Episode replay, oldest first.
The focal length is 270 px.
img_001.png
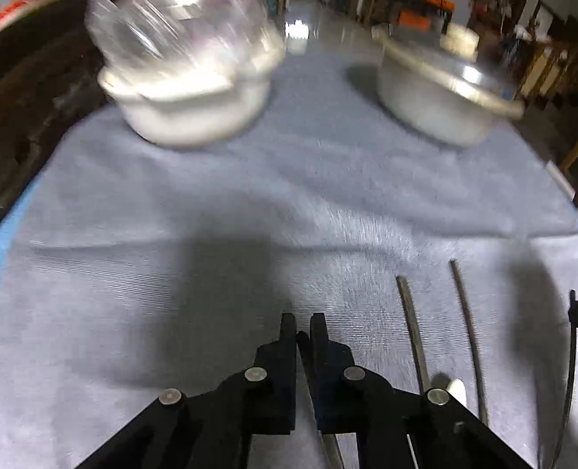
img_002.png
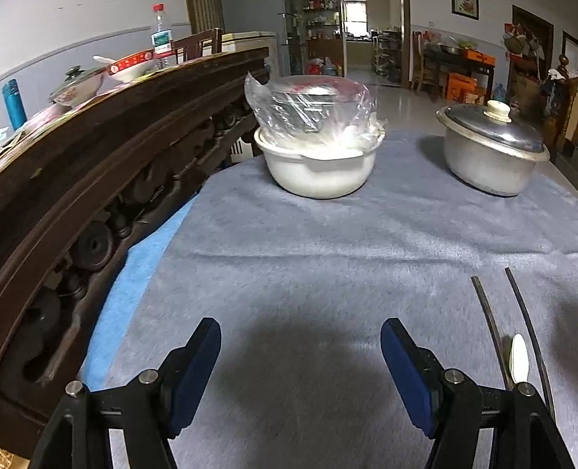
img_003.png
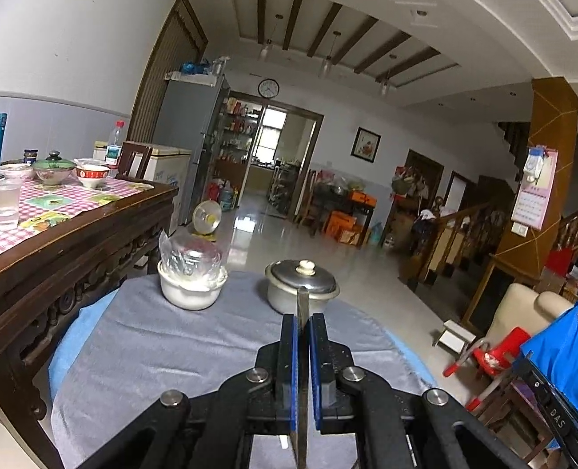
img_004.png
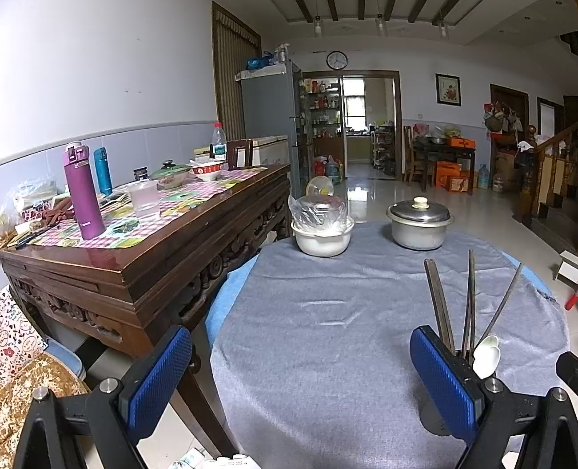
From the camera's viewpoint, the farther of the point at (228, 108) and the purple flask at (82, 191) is the point at (228, 108).
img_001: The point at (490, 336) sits 6 in from the camera.
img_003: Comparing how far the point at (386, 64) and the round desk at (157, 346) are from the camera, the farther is the point at (386, 64).
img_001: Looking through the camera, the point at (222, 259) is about 7 in away.
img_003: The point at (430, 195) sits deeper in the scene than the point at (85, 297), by 183 in.
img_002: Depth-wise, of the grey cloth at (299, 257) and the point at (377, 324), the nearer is the point at (377, 324).
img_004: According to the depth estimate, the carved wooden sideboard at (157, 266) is 17 in from the camera.
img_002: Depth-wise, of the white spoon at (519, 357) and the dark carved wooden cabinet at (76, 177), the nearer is the white spoon.
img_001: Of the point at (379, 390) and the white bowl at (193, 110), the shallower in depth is the point at (379, 390).
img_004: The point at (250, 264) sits 29 in from the camera.
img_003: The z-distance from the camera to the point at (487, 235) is 124 in.
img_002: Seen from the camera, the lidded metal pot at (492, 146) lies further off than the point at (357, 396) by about 5 in.
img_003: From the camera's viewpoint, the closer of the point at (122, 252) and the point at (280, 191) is the point at (122, 252).
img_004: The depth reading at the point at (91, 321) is 18 in.
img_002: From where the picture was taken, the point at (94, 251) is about 10 in away.
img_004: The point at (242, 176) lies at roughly 38 in from the camera.
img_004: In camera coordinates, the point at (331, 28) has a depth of 138 in.
